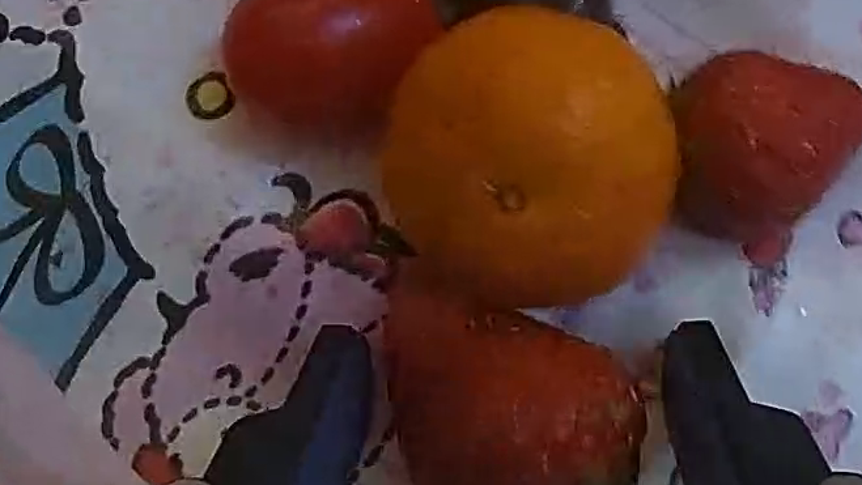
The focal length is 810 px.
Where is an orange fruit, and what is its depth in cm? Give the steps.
Location: (531, 153)
Endpoints: (498, 308), (563, 14)
Span in pixels = sqrt((563 - 498)^2 + (308 - 14)^2) = 301 px
Real span: about 4.1 cm
Depth = focal length * real span / span in pixels = 810 * 4.1 / 301 = 11.0 cm
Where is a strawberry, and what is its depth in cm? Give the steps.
Location: (771, 130)
Endpoints: (711, 234), (797, 62)
Span in pixels = sqrt((797 - 711)^2 + (234 - 62)^2) = 192 px
Real span: about 3.0 cm
Depth = focal length * real span / span in pixels = 810 * 3.0 / 192 = 12.7 cm
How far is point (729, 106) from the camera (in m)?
0.12
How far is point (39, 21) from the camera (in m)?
0.12
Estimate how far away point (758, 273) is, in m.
0.13
